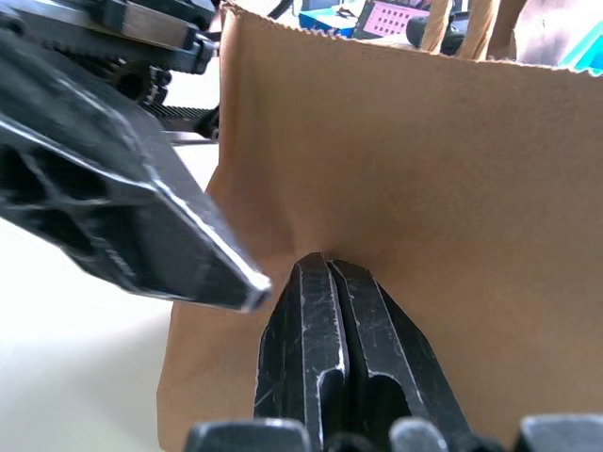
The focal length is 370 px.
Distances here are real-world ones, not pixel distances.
> How far is pixel (256, 208) to pixel (594, 343)?
About 0.081m
> Tell me which of pixel (255, 281) and pixel (417, 291) sits nearer to the lens.
Pixel (255, 281)
> please estimate depth for pixel (594, 343)
About 0.072m
> Give me the range from the camera to pixel (597, 197).
About 0.064m
